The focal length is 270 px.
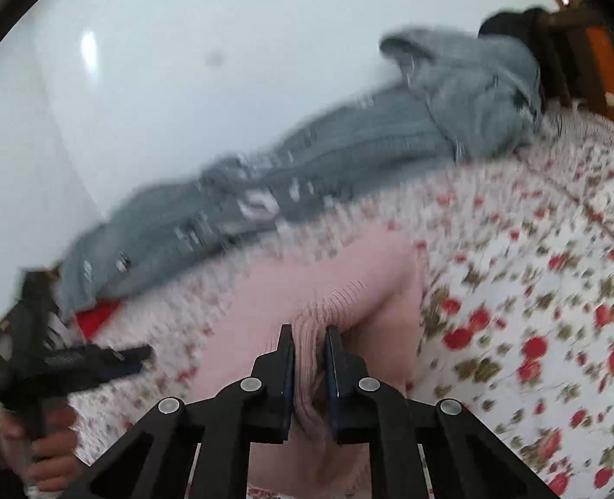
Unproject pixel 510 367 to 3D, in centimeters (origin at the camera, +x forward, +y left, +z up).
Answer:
(12.6, -13.6, -7.7)

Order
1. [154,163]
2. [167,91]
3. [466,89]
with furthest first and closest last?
[154,163], [167,91], [466,89]

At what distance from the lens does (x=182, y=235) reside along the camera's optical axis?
2.303 feet

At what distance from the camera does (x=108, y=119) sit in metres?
0.90

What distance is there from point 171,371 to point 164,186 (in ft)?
2.33

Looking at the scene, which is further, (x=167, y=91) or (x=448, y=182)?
(x=167, y=91)

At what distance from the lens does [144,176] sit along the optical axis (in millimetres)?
1023

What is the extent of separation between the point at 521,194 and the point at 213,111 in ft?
3.20

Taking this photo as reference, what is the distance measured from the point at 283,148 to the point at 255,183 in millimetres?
157

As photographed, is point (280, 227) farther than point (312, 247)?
Yes

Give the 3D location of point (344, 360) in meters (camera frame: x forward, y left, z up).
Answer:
(0.090, -0.014, -0.040)

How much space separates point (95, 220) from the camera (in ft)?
3.71

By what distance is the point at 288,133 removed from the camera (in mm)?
865

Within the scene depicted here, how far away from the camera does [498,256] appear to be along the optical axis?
21.0cm

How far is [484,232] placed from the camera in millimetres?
259

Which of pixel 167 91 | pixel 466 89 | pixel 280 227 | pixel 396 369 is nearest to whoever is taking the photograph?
pixel 396 369

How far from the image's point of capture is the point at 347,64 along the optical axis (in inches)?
28.66

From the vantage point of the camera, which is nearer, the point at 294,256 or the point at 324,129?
the point at 294,256

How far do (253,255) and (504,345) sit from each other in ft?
1.76

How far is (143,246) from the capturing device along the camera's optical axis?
70.6 centimetres

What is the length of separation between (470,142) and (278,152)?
49.5 centimetres

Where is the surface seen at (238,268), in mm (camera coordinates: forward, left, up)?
(581, 152, -42)

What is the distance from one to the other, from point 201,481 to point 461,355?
0.18m
